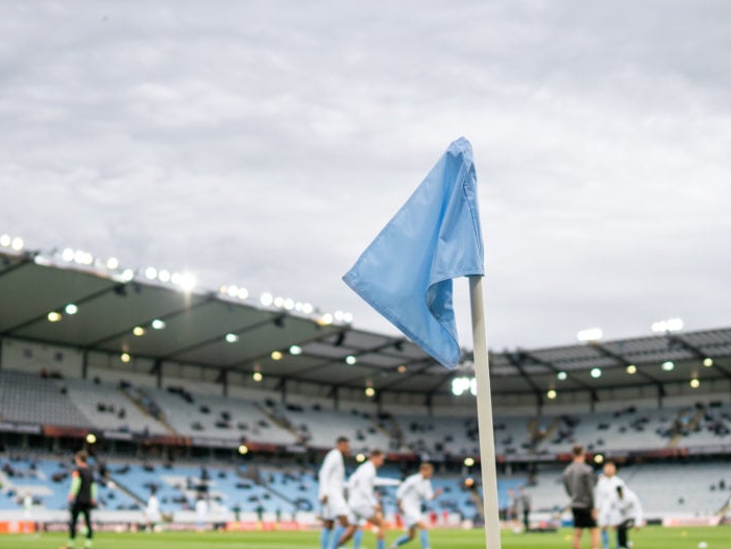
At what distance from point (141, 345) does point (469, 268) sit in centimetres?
5471

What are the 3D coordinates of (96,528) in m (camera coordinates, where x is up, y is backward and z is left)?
(-10.70, -42.36, 11.31)

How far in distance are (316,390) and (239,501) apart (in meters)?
18.0

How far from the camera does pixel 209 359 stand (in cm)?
6247

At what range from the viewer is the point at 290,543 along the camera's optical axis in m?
28.1

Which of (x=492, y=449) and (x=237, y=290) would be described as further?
(x=237, y=290)

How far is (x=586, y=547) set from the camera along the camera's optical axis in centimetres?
2522

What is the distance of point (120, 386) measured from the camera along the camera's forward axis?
194 feet

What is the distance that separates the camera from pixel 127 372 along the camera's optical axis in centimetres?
6087

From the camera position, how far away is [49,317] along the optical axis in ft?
164

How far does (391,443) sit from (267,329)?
19780mm

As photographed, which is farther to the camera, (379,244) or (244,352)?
(244,352)

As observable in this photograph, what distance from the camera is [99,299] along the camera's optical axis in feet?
155

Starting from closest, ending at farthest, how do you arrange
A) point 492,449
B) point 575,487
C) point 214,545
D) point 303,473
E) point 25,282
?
point 492,449
point 575,487
point 214,545
point 25,282
point 303,473

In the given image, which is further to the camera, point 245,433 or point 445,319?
point 245,433

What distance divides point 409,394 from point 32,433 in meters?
33.7

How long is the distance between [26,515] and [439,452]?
3665cm

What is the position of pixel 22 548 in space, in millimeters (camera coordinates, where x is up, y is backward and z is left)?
(-6152, -22699, 7688)

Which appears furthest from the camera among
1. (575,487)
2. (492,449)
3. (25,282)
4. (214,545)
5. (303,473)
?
(303,473)

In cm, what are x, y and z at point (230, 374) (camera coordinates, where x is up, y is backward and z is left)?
(-670, -6690, 901)

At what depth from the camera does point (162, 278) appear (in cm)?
4543

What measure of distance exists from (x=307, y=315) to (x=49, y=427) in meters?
13.9

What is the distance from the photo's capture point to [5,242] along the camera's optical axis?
39.7m
